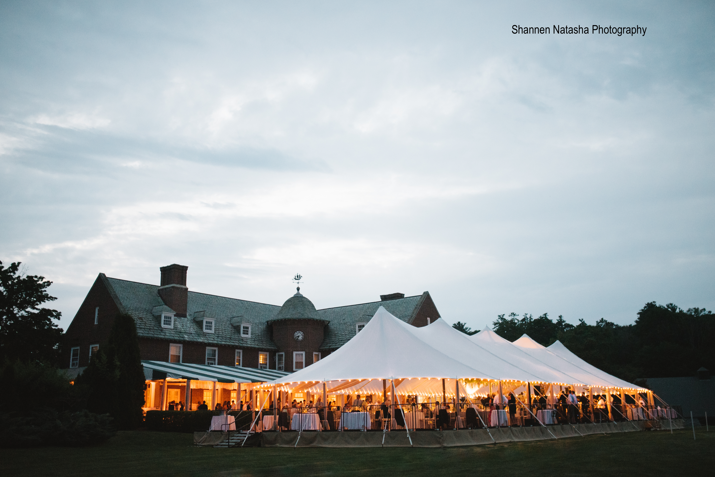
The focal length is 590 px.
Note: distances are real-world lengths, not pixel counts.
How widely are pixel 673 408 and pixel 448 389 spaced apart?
49.5 feet

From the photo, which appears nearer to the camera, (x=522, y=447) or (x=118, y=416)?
(x=522, y=447)

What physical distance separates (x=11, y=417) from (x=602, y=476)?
15.1 meters

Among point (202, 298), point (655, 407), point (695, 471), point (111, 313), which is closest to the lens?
point (695, 471)

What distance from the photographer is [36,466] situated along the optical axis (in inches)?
475

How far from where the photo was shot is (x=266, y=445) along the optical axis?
698 inches

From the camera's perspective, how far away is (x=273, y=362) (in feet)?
128

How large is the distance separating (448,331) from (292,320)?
701 inches

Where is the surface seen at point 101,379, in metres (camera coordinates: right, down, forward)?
(-9.77, 5.38, 22.44)

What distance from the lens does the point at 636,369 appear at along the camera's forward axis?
162ft

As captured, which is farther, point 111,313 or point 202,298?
point 202,298

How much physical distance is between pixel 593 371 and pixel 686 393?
13915 millimetres

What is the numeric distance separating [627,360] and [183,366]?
48.2 m

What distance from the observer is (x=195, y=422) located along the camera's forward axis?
24.0m

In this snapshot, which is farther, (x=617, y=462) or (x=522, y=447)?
(x=522, y=447)

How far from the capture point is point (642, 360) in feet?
168

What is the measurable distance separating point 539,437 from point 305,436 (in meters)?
7.54

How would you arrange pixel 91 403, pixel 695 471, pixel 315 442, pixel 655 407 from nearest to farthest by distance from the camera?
pixel 695 471 → pixel 315 442 → pixel 91 403 → pixel 655 407

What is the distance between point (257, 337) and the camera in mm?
38932

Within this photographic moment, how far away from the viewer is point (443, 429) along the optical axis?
16.2 metres

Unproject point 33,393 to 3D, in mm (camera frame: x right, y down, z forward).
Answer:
(-9598, 4601, 17428)

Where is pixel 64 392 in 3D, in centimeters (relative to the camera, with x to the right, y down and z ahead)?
(-930, 488, 1866)

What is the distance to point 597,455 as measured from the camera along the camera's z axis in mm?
11875
